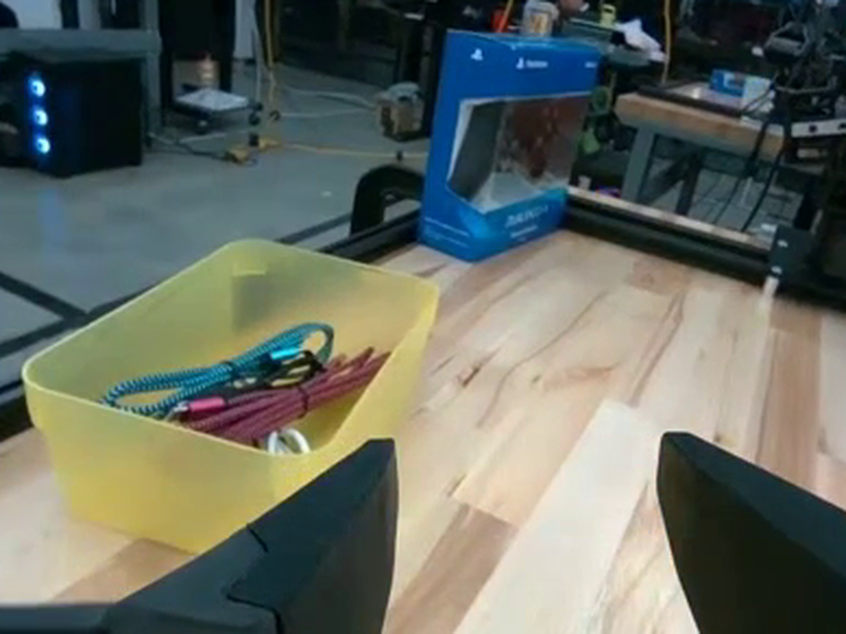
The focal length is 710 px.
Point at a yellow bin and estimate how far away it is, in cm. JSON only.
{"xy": [158, 480], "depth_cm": 26.6}
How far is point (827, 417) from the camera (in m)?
0.478
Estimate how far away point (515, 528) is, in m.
0.328
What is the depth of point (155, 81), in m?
3.472
